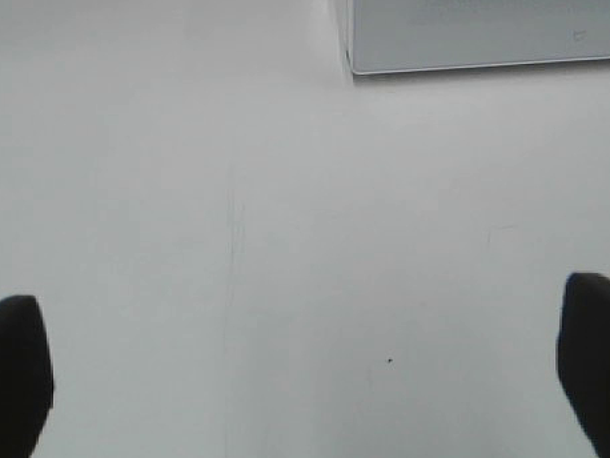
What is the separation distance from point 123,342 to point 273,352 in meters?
0.090

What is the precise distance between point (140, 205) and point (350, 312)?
0.168 metres

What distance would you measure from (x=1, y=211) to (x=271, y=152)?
0.634ft

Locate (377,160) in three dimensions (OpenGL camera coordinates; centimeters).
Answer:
(5.3, 5.0, -47.6)

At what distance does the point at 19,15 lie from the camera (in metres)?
0.607

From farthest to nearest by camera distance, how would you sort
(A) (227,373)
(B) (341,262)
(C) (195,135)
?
(C) (195,135) → (B) (341,262) → (A) (227,373)

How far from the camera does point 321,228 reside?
44.3 cm

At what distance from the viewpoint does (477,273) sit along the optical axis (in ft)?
1.366

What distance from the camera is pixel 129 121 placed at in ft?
1.687

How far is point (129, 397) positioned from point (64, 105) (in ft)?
0.861

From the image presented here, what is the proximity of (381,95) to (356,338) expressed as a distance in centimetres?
21.3

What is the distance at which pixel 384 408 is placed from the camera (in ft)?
1.209

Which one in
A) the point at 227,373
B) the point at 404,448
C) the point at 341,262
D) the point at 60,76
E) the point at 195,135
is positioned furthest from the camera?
the point at 60,76

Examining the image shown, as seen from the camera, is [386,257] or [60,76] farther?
[60,76]

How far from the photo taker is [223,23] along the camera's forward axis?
0.586 m

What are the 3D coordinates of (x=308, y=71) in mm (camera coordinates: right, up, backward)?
(3, 132, -540)

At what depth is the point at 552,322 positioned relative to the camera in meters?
0.394

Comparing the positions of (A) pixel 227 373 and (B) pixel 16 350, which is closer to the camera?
(B) pixel 16 350

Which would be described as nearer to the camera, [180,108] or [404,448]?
[404,448]

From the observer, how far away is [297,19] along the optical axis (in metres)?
0.584

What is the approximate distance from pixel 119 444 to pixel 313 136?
0.815 feet

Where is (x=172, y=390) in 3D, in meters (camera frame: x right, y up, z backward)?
(-0.074, -0.090, -0.381)

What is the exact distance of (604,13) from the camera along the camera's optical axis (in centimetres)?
47.6
